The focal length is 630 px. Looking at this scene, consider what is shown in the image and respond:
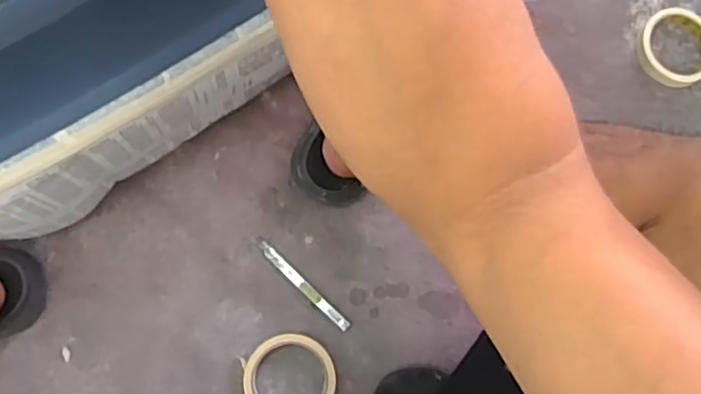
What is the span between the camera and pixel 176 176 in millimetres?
710

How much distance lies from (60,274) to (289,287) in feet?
0.82

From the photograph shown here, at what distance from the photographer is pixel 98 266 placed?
2.256 ft

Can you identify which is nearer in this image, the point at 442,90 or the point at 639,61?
the point at 442,90

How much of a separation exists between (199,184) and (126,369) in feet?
0.70

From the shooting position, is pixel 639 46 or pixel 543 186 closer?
pixel 543 186

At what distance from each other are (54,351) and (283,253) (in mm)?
263

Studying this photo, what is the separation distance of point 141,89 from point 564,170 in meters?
0.37

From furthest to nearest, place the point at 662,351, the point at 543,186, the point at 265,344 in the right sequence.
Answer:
the point at 265,344 > the point at 543,186 > the point at 662,351

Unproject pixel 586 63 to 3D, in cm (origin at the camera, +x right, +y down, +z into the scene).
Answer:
(29.7, -16.8, 79.1)

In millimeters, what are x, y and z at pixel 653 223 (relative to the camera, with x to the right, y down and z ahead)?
(219, 19, 454)

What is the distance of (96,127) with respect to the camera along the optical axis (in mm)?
518

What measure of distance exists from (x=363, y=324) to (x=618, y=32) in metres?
0.48

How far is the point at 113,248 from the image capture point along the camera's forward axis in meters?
0.69

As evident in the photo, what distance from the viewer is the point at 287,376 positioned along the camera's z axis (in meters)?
0.68

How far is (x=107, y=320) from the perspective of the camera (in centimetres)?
67.8

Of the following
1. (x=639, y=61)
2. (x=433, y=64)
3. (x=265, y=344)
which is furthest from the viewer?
(x=639, y=61)

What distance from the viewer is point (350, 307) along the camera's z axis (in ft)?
2.30

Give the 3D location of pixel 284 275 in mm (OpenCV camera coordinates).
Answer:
(-73, 87, 698)

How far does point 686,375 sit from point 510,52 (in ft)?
0.43

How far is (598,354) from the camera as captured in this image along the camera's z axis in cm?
21.9

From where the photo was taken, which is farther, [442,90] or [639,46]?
[639,46]

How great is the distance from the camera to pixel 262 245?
2.306ft
